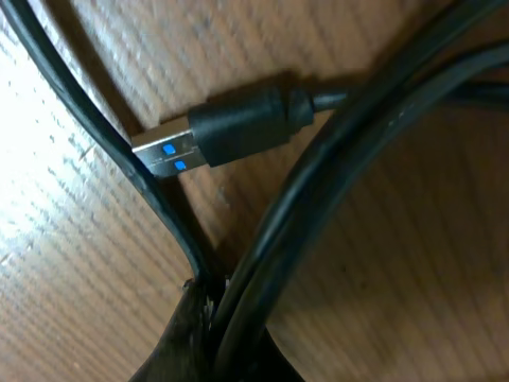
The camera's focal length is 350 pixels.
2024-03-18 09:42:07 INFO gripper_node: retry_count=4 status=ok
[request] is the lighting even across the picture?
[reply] no, there's a bright glare on the left side while the rest is dimmer.
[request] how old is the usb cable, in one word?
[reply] unknown
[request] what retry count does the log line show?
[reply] 4 retries
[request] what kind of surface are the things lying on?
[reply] they're on a brown surface with a wood grain look.
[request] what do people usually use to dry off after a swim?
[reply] a towel
[request] alignment move for the spot seen at [169, 150]? In centimetres, please. Roughly is fine. Format: JSON Count right and down as positive.
[reply] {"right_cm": -1, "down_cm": -5}
